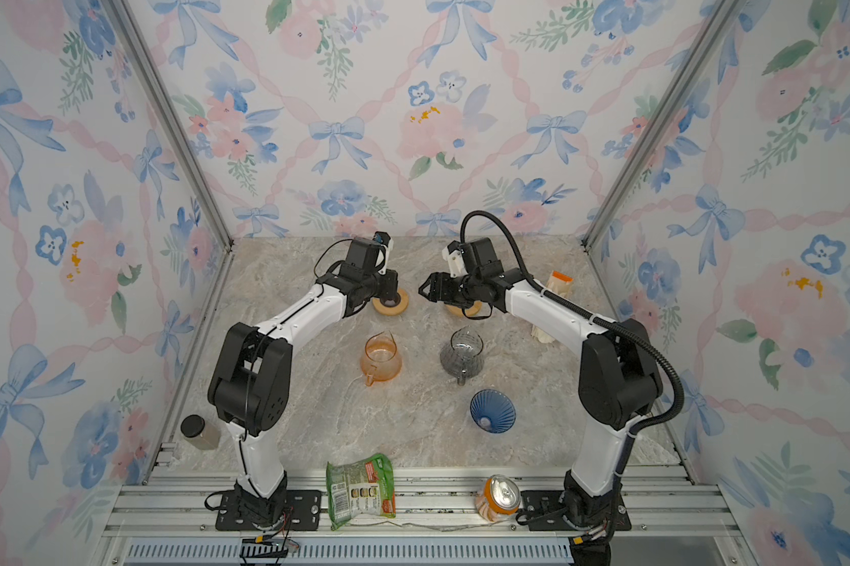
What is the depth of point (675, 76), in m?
0.872
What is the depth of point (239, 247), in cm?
122.7
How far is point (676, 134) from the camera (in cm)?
90.9
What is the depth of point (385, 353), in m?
0.971
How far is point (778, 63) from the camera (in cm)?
67.4
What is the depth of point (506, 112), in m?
0.947
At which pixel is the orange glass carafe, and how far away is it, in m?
(381, 363), 0.951 m
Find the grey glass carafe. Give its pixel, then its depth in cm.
(461, 358), 88.3 cm
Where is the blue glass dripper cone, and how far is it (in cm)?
(491, 411), 84.4 cm
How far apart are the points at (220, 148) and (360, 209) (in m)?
0.418
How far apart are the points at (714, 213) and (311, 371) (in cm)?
96.3
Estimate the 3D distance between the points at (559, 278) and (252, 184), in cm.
89.2
